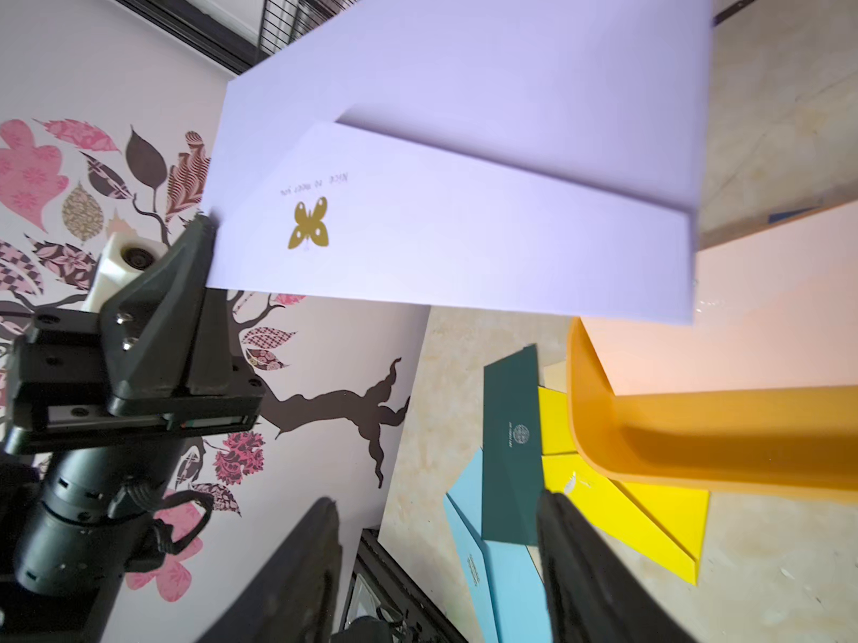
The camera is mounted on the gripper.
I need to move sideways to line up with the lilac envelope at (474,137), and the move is 0.8 cm right.
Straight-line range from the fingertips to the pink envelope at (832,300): 28.1 cm.
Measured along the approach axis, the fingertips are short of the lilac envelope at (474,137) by 4.1 cm.
